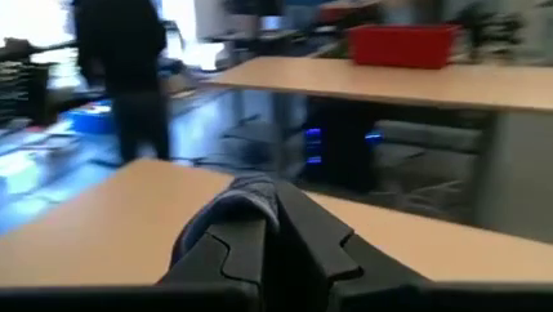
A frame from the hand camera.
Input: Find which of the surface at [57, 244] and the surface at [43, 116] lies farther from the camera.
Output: surface at [43, 116]
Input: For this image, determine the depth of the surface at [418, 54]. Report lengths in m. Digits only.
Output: 2.4
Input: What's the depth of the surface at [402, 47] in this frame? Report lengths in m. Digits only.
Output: 2.4
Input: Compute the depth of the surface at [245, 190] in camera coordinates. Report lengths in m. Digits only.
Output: 0.1
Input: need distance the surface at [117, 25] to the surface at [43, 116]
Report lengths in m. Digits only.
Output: 0.8
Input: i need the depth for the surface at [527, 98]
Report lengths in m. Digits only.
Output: 1.9
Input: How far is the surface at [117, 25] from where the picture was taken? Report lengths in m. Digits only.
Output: 2.1
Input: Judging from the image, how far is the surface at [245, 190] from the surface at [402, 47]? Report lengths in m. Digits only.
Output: 2.5
